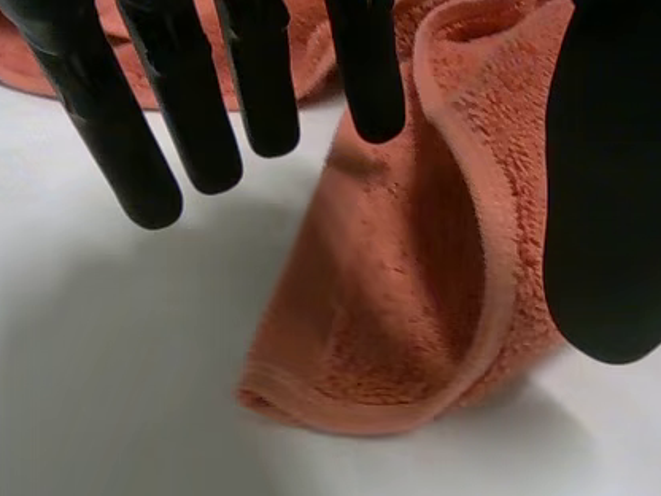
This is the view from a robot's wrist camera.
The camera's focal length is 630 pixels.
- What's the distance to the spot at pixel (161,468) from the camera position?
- About 9.3 inches
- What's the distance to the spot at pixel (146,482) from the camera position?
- About 9.1 inches
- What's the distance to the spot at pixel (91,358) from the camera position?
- About 10.6 inches
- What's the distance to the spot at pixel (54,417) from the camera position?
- About 9.8 inches
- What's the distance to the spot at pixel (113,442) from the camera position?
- About 9.6 inches
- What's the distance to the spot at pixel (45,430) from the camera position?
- About 9.7 inches
